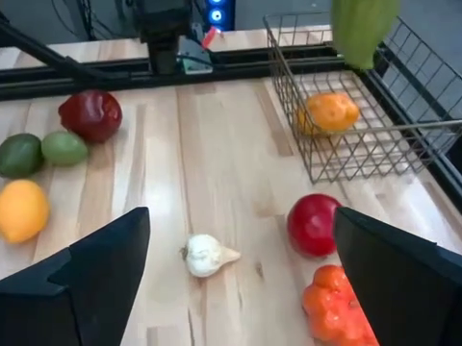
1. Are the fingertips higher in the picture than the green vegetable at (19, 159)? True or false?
False.
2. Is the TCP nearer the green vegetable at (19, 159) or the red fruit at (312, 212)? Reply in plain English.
That would be the red fruit.
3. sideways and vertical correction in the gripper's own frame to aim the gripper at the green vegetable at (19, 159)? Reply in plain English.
It's 0.274 m to the left and 0.074 m down.
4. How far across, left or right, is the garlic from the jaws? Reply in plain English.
Something like 0.021 m to the left.
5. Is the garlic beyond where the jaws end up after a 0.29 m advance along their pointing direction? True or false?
false
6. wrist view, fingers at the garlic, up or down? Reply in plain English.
Down from the camera's view.
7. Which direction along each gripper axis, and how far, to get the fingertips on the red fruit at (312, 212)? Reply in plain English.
The TCP reaches the red fruit at (312, 212) after a tool-frame translation of 0.090 m to the right, 0.107 m down and 0.205 m forward.
